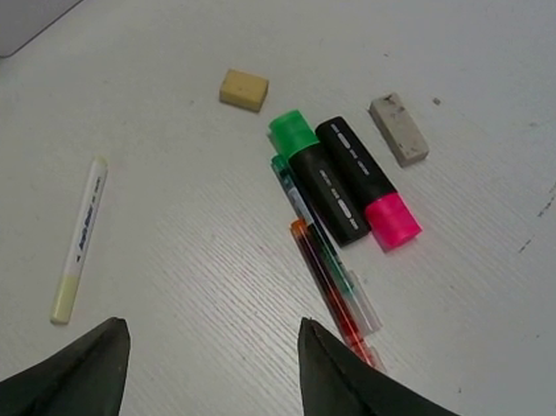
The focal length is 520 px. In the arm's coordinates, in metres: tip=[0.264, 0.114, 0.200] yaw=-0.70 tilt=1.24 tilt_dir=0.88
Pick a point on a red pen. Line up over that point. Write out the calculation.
Red pen: at (346, 326)
Spot straight below the gripper: (225, 404)
Offset right in the image ≈ 0.078 m
Offset up in the image ≈ 0.049 m
Image right, in the arm's axes = (cos(yaw), sin(yaw)) = (cos(-0.70), sin(-0.70)) = (0.765, -0.644)
Image up, in the arm's axes = (-sin(yaw), cos(yaw)) = (0.644, 0.765)
Move = offset right × image right + offset up × image up = 0.078 × (0.765, -0.644) + 0.049 × (0.644, 0.765) = (0.091, -0.013) m
New position = tip + move = (0.264, 0.114) + (0.091, -0.013) = (0.355, 0.101) m
Distance to move = √(0.091² + (-0.013)²) = 0.092 m
Lined up before moving (within 0.02 m)? 0.092 ≥ 0.02, so no
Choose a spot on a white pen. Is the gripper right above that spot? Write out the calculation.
White pen: at (65, 299)
Spot straight below the gripper: (225, 404)
Offset right in the image ≈ -0.106 m
Offset up in the image ≈ 0.066 m
Image right, in the arm's axes = (cos(yaw), sin(yaw)) = (cos(-0.70), sin(-0.70)) = (0.765, -0.644)
Image up, in the arm's axes = (-sin(yaw), cos(yaw)) = (0.644, 0.765)
Move = offset right × image right + offset up × image up = -0.106 × (0.765, -0.644) + 0.066 × (0.644, 0.765) = (-0.039, 0.119) m
New position = tip + move = (0.264, 0.114) + (-0.039, 0.119) = (0.225, 0.233) m
Distance to move = √((-0.039)² + 0.119²) = 0.125 m
Lined up (within 0.02 m)? 0.125 ≥ 0.02, so no
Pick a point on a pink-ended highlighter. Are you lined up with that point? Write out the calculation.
Pink-ended highlighter: at (373, 190)
Spot straight below the gripper: (225, 404)
Offset right in the image ≈ 0.099 m
Offset up in the image ≈ 0.141 m
Image right, in the arm's axes = (cos(yaw), sin(yaw)) = (cos(-0.70), sin(-0.70)) = (0.765, -0.644)
Image up, in the arm's axes = (-sin(yaw), cos(yaw)) = (0.644, 0.765)
Move = offset right × image right + offset up × image up = 0.099 × (0.765, -0.644) + 0.141 × (0.644, 0.765) = (0.167, 0.044) m
New position = tip + move = (0.264, 0.114) + (0.167, 0.044) = (0.431, 0.158) m
Distance to move = √(0.167² + 0.044²) = 0.173 m
Lined up (within 0.02 m)? 0.173 ≥ 0.02, so no
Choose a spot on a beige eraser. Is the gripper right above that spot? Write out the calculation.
Beige eraser: at (387, 111)
Spot straight below the gripper: (225, 404)
Offset right in the image ≈ 0.117 m
Offset up in the image ≈ 0.209 m
Image right, in the arm's axes = (cos(yaw), sin(yaw)) = (cos(-0.70), sin(-0.70)) = (0.765, -0.644)
Image up, in the arm's axes = (-sin(yaw), cos(yaw)) = (0.644, 0.765)
Move = offset right × image right + offset up × image up = 0.117 × (0.765, -0.644) + 0.209 × (0.644, 0.765) = (0.224, 0.085) m
New position = tip + move = (0.264, 0.114) + (0.224, 0.085) = (0.488, 0.199) m
Distance to move = √(0.224² + 0.085²) = 0.240 m
Lined up (within 0.02 m)? 0.240 ≥ 0.02, so no
